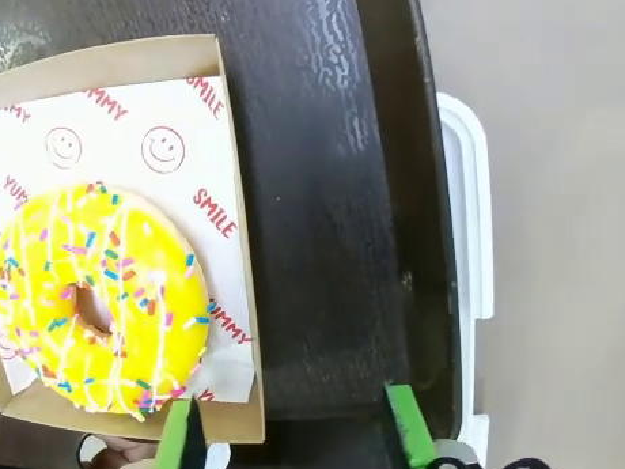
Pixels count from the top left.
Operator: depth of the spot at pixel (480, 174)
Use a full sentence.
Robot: Relative to the camera, the spot at pixel (480, 174) sits at a depth of 35.2 cm.
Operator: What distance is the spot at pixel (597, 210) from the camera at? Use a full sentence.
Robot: The spot at pixel (597, 210) lies at roughly 37.5 cm from the camera.
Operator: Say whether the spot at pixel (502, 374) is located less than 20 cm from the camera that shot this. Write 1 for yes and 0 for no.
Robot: 0
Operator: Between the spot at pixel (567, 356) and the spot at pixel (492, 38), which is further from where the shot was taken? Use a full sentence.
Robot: Of the spot at pixel (492, 38) and the spot at pixel (567, 356), the one farther from the camera is the spot at pixel (567, 356).
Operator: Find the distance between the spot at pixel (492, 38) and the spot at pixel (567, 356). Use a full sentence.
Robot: The spot at pixel (567, 356) lies at a distance from the spot at pixel (492, 38) of about 29.0 cm.
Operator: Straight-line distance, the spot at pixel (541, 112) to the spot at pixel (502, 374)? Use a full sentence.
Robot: As the crow flies, the spot at pixel (541, 112) to the spot at pixel (502, 374) is 23.5 cm.
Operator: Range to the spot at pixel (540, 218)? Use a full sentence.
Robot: The spot at pixel (540, 218) has a depth from the camera of 38.2 cm.
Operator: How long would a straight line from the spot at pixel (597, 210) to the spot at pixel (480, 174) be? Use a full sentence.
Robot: distance from the spot at pixel (597, 210) to the spot at pixel (480, 174) is roughly 12.4 cm
